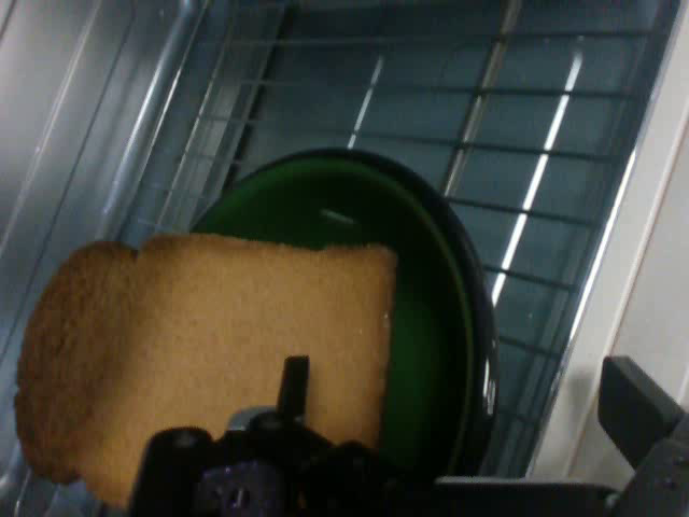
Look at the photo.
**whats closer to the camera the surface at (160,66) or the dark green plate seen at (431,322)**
The dark green plate seen at (431,322).

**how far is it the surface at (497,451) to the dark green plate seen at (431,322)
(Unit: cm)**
5.3 cm.

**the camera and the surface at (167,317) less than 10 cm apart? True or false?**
False.

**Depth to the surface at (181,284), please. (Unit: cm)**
24.9 cm.

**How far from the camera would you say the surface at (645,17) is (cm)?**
25.6 cm.

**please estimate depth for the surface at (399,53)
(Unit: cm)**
34.4 cm.

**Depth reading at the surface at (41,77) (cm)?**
39.3 cm.

